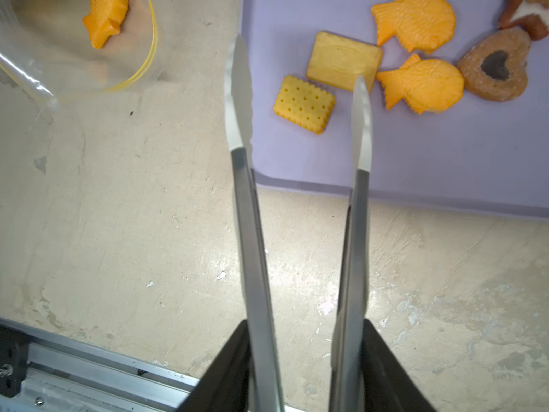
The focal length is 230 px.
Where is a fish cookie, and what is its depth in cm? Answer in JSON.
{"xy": [420, 22], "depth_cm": 17.8}
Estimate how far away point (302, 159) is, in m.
0.215
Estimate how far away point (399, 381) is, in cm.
6.4
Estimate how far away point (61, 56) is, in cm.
23.6
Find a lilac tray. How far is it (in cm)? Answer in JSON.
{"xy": [536, 156], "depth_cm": 18.9}
